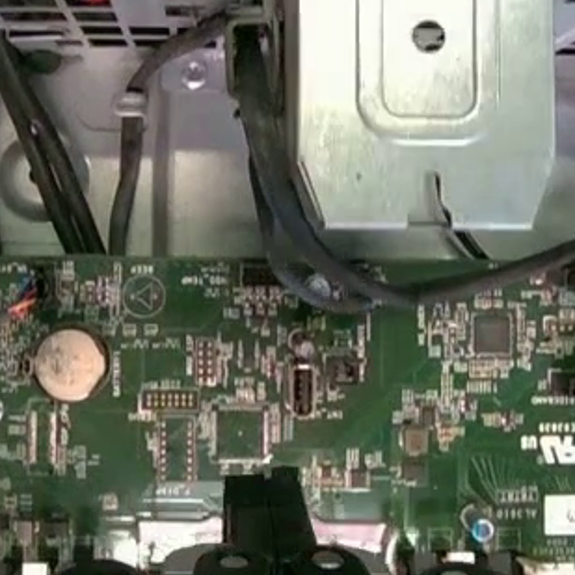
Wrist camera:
Horizontal position check: is the coin battery right or left of the metal drive cage in the image? Return JSON. Answer: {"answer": "left"}
For reaching the metal drive cage, does the coin battery go up or down in the picture? Return JSON. Answer: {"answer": "up"}
To end up at the metal drive cage, does the coin battery have to move farther from the camera or closer to it? Return JSON. Answer: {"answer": "closer"}
